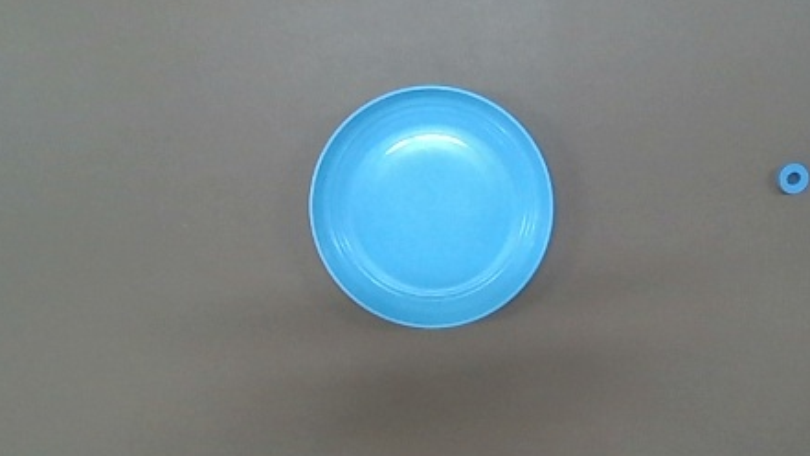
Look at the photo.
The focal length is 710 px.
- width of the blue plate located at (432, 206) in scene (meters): 0.197
